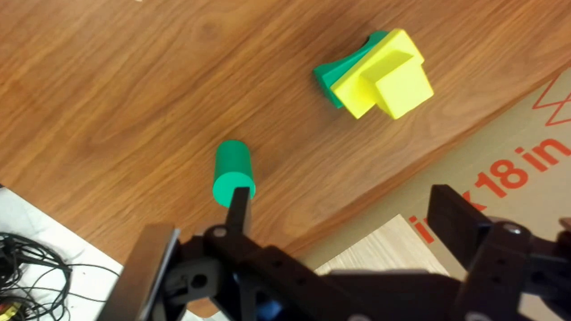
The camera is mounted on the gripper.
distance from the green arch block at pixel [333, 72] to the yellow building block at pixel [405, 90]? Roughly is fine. about 6 centimetres
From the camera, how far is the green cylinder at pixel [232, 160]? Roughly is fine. about 24 centimetres
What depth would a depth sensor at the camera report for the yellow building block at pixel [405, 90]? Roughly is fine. about 20 centimetres
